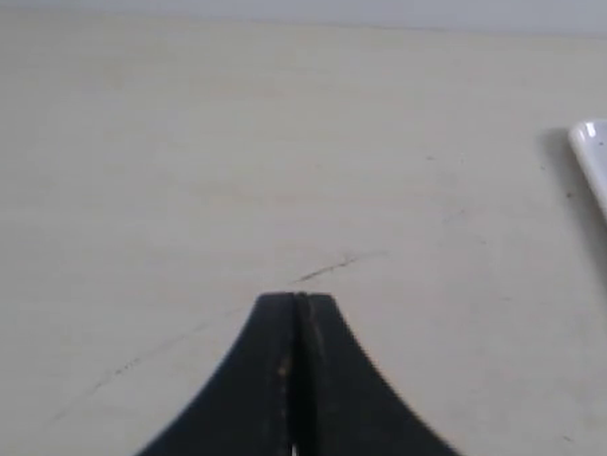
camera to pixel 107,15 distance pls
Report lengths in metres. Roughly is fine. Approximately 0.66 metres.
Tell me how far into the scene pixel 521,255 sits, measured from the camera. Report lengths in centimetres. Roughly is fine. 40 centimetres, roughly.
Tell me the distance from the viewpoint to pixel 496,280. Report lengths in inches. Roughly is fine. Pixel 496,280 sits about 15 inches away.
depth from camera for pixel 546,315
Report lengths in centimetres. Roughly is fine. Estimated at 37 centimetres.
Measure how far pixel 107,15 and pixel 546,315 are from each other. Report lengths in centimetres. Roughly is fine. Estimated: 52 centimetres.
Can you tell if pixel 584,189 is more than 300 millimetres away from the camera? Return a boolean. True
